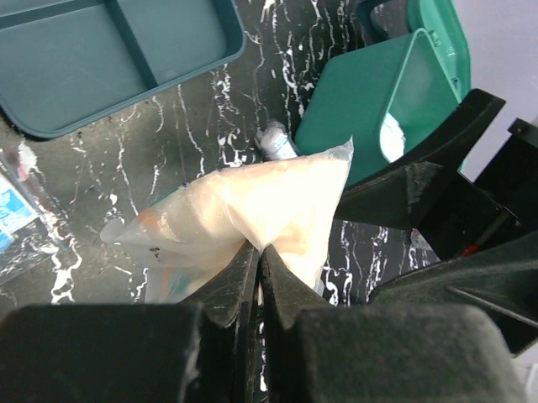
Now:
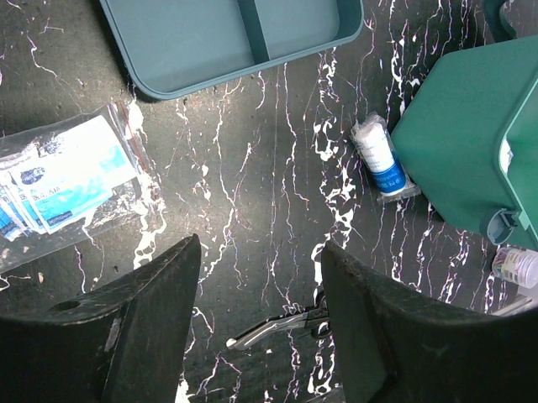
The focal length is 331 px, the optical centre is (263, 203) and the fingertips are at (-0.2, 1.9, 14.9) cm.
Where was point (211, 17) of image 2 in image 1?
[93, 50]
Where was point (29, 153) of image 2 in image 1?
out of view
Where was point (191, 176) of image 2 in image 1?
[100, 207]
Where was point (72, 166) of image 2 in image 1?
out of view
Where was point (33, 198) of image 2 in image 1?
out of view
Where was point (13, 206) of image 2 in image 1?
out of view
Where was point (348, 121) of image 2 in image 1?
[251, 130]
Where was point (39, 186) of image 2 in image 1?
out of view
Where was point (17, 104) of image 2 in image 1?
out of view
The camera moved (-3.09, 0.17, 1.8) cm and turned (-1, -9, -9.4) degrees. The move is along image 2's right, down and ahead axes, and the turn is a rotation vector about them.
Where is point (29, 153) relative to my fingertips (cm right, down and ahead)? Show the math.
In image 1: out of view, so can't triangulate
Estimated depth: about 21.1 cm
Right of the camera: about -15.1 cm
Down from the camera: about -3.3 cm
From the fingertips = (right, down, depth) - fingertips = (-15.1, -3.3, 21.1) - (-0.2, 1.9, 14.9) = (-14.9, -5.2, 6.2) cm
Between the fingers? no
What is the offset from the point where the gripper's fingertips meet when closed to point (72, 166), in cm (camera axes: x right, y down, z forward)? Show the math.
In image 1: out of view, so can't triangulate
Estimated depth: about 22.2 cm
Right of the camera = (x - centre x) * depth / focal length = (72 - 263) * 22.2 / 331 = -12.8 cm
Down from the camera = (y - centre y) * depth / focal length = (166 - 203) * 22.2 / 331 = -2.5 cm
From the fingertips = (right, down, depth) - fingertips = (-12.8, -2.5, 22.2) - (-0.2, 1.9, 14.9) = (-12.6, -4.4, 7.3) cm
Between the fingers? no
